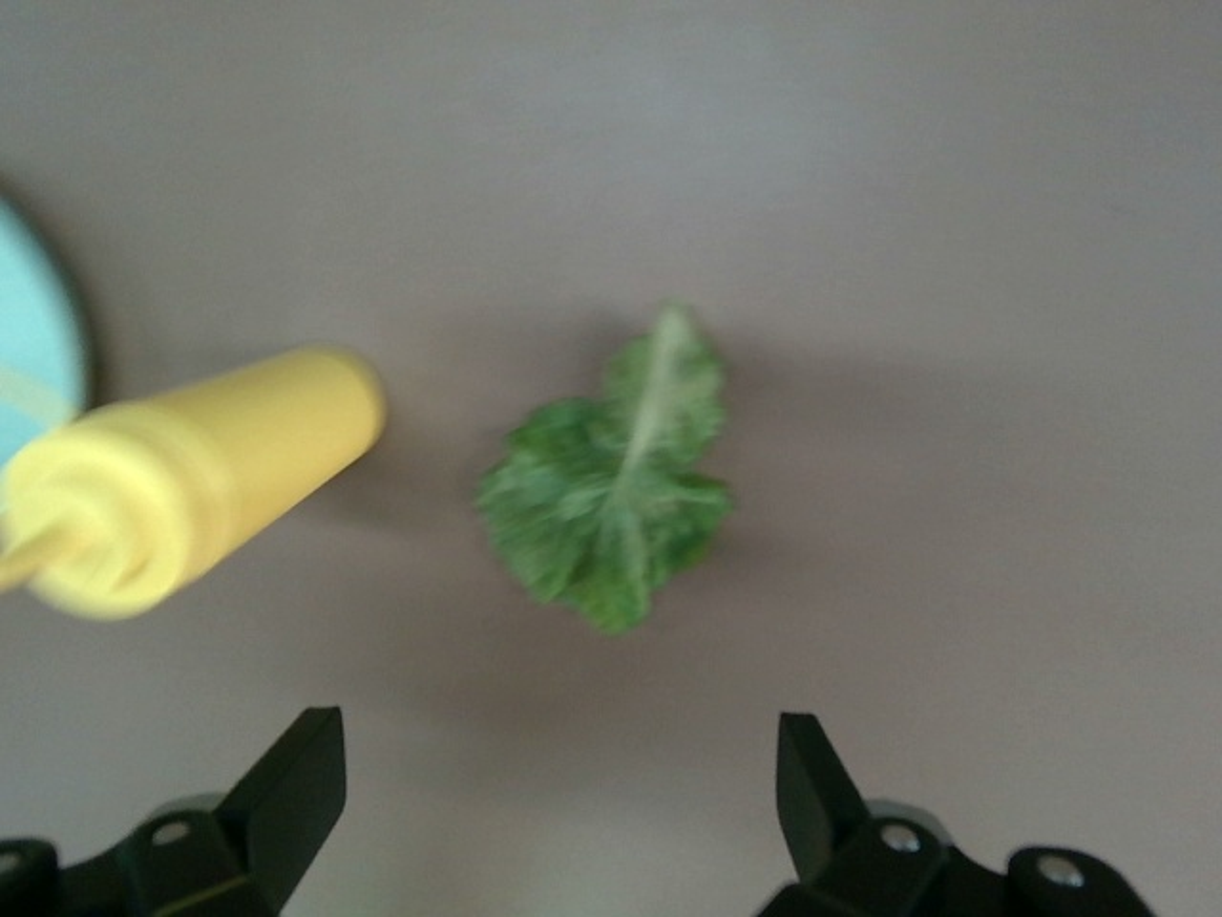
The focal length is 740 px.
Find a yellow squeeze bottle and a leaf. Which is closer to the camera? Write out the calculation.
Yellow squeeze bottle: pixel (134, 497), depth ≈ 21.7 cm
Leaf: pixel (596, 507), depth ≈ 35.3 cm
Compare the depths: 21.7 < 35.3
Closer: yellow squeeze bottle
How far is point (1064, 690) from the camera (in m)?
0.383
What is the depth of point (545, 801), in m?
0.443
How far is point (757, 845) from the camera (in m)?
0.435
